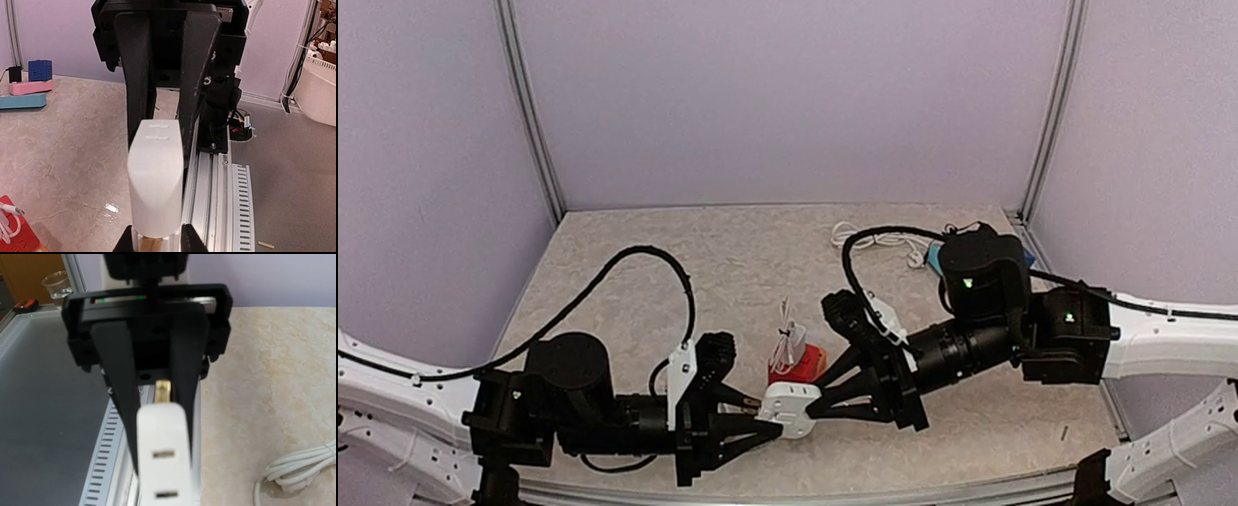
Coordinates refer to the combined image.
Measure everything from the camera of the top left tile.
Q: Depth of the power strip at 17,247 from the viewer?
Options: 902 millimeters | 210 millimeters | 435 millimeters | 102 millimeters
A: 210 millimeters
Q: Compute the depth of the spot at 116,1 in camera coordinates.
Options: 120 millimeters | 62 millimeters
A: 120 millimeters
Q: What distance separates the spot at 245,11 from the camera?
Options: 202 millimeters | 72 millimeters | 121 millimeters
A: 121 millimeters
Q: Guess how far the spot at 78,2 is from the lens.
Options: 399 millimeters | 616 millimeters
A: 616 millimeters
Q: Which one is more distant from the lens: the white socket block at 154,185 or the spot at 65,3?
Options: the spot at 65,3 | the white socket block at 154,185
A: the spot at 65,3
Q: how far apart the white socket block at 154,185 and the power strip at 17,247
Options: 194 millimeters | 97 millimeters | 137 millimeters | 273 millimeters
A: 273 millimeters
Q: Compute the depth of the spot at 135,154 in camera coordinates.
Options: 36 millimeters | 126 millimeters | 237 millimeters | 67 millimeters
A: 67 millimeters
